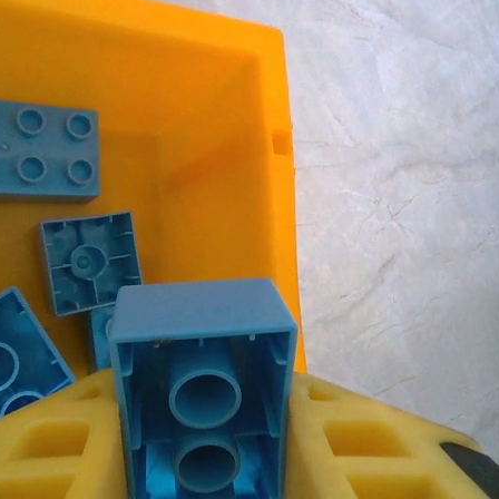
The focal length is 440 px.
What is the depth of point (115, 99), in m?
0.145
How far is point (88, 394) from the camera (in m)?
0.080
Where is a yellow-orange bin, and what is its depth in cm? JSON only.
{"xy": [275, 187], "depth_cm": 12.1}
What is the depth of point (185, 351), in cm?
7.8
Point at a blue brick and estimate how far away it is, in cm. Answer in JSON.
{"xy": [203, 354], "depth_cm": 7.7}
